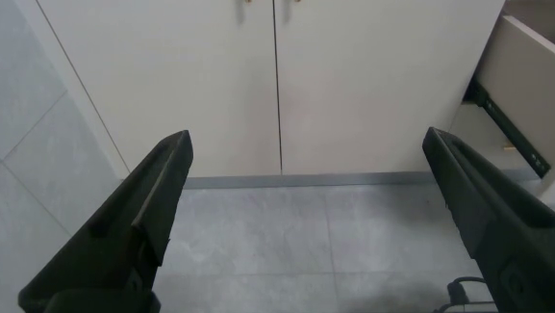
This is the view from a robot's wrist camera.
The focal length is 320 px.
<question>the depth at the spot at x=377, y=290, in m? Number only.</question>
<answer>0.76</answer>
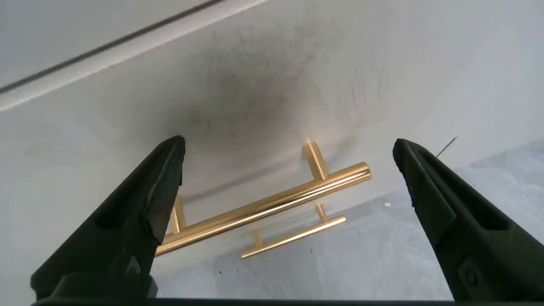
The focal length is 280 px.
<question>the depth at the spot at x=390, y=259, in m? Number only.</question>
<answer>0.53</answer>
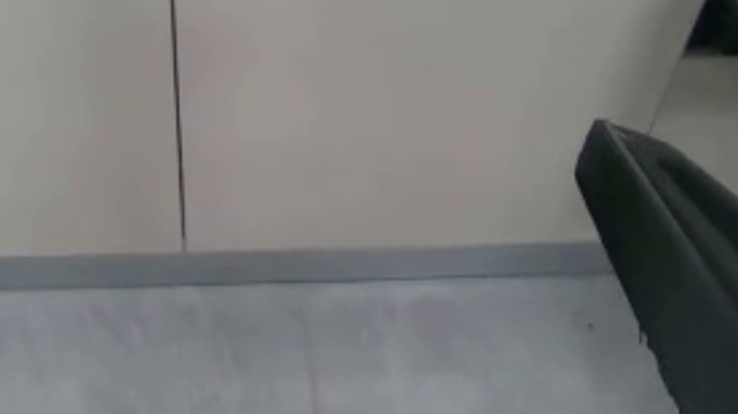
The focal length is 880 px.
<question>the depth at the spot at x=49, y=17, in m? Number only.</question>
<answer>0.64</answer>
